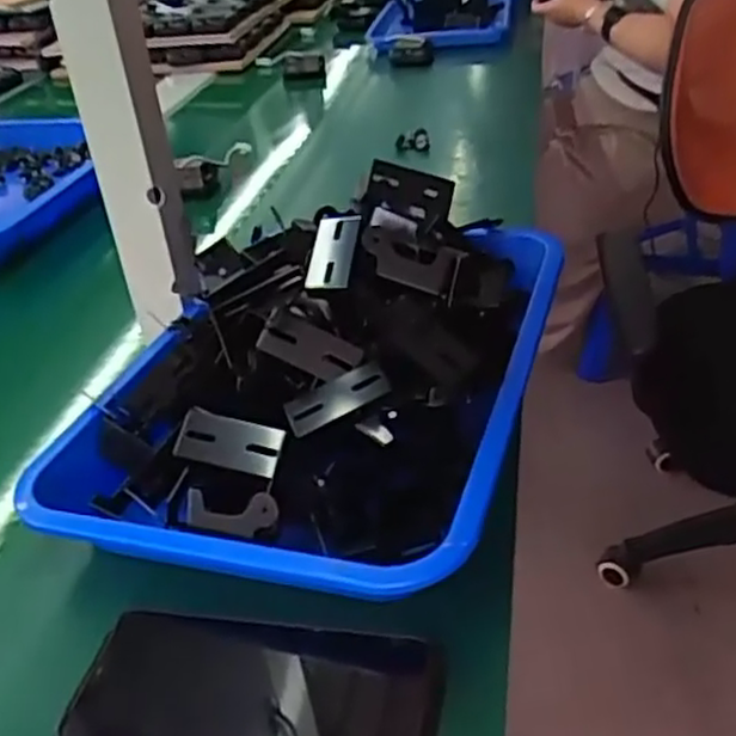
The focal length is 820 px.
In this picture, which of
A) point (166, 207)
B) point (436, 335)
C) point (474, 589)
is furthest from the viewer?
point (166, 207)

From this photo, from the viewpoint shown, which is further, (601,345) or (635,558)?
(601,345)

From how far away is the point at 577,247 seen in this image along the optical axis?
160.5 centimetres

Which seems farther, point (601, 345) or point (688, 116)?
point (601, 345)

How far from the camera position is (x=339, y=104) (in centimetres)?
122.1

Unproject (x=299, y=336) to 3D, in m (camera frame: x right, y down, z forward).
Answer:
(-0.040, -0.019, 0.477)

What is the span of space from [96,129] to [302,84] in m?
0.857

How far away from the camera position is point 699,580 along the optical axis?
129.9 cm

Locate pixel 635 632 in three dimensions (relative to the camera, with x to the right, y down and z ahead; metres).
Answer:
(0.415, 0.409, 1.295)

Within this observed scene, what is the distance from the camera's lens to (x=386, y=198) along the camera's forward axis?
560mm

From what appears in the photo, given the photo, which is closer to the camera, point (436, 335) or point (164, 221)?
point (436, 335)

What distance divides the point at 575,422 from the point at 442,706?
1296mm

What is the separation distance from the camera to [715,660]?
125.8cm

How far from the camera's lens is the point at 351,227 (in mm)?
490

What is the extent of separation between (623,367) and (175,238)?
1.340m

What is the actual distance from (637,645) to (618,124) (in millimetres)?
884

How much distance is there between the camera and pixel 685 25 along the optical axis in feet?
3.696

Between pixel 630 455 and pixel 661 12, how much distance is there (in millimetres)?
788

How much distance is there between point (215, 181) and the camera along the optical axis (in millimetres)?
994

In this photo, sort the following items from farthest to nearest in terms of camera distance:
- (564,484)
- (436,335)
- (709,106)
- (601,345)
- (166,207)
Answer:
(601,345) > (564,484) > (709,106) > (166,207) > (436,335)

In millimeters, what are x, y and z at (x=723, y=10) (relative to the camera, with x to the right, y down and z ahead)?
(496, -499, 1114)

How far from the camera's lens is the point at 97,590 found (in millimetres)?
465

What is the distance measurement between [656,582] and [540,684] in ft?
0.796
